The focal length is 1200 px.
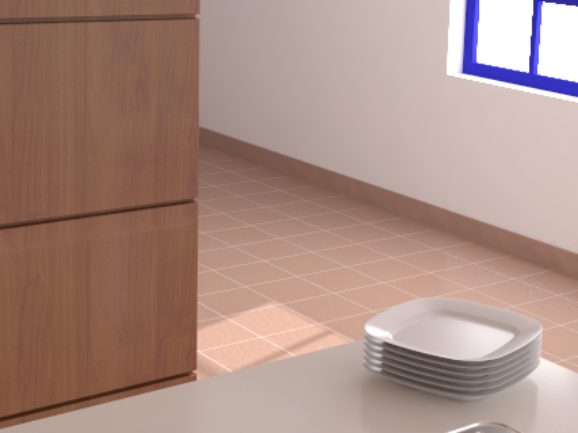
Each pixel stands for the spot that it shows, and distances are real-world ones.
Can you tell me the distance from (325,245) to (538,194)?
93 cm

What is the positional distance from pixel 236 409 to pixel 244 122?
5.19 meters

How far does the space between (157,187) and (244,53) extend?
414 centimetres

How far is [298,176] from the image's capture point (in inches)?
250

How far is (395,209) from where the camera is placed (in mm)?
5688

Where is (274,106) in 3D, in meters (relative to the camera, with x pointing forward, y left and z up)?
(6.47, 0.08, 0.59)

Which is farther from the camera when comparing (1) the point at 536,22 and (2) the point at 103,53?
(1) the point at 536,22

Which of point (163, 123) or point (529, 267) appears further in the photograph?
point (529, 267)

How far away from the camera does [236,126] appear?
6815mm

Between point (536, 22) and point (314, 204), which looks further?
point (314, 204)

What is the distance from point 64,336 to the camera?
2557mm

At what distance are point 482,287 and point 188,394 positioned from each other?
3114 mm

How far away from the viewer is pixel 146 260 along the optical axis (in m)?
2.62

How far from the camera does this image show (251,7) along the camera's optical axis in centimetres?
653

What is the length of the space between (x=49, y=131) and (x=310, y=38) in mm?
3794

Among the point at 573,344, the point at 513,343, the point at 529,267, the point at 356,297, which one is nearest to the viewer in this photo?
the point at 513,343

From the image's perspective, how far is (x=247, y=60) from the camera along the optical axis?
6.63m

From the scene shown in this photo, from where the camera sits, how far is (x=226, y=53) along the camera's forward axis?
6801 mm

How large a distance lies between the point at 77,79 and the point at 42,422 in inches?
40.4

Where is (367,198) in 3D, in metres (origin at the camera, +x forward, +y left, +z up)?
(5.87, -0.38, 0.09)

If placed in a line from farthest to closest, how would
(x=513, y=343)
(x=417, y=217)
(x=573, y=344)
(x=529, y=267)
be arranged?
(x=417, y=217)
(x=529, y=267)
(x=573, y=344)
(x=513, y=343)

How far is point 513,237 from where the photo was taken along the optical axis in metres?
5.04

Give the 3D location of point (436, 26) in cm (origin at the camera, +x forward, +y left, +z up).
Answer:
(529, -66, 85)
